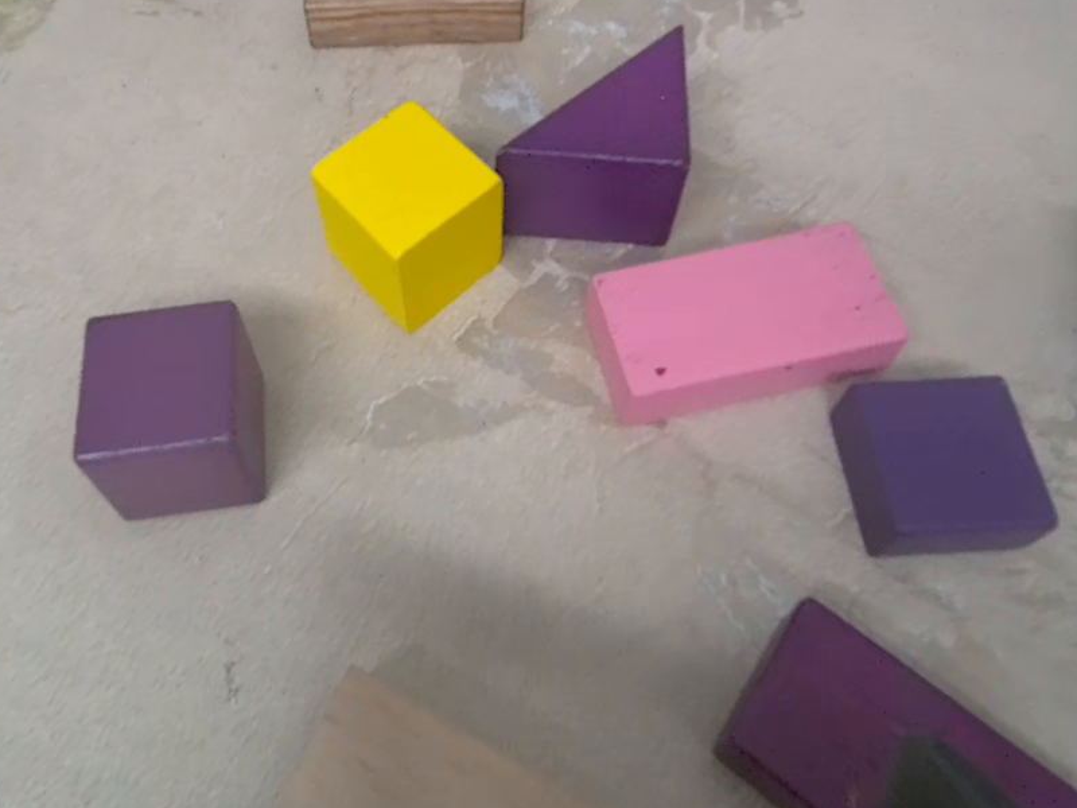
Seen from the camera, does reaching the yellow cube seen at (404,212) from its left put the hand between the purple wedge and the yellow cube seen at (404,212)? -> No
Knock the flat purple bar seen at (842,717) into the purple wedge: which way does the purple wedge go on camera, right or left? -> Left
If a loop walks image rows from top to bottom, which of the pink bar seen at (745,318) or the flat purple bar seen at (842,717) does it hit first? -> The pink bar
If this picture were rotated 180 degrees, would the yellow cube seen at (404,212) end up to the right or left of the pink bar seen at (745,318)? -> Right
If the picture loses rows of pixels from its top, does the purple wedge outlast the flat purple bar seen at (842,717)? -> No
